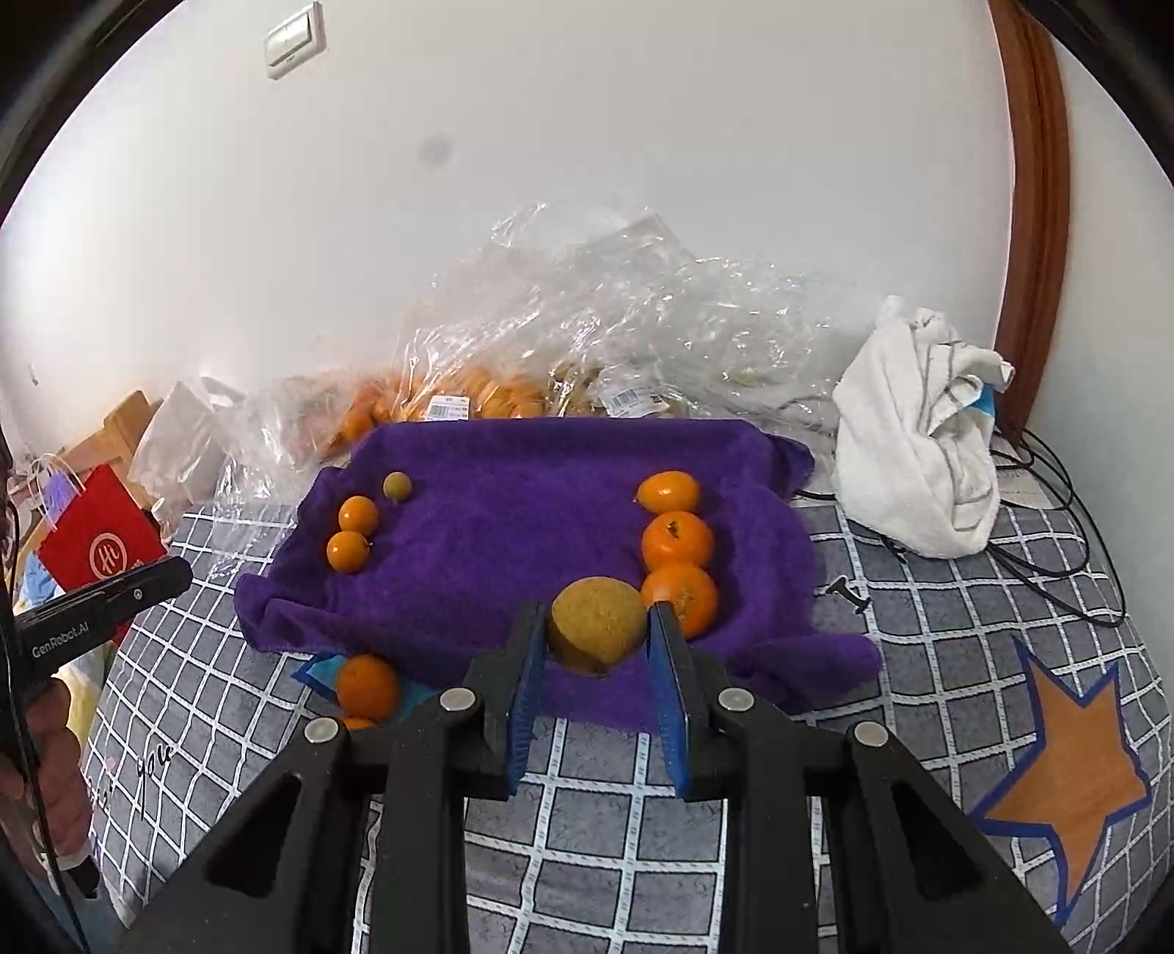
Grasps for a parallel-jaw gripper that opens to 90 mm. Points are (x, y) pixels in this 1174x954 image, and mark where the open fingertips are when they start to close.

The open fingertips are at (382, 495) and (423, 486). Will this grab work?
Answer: Yes

